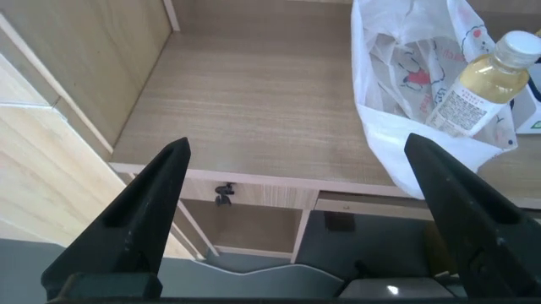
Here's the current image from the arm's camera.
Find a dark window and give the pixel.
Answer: not in view
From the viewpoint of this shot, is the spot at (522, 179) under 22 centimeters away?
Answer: no
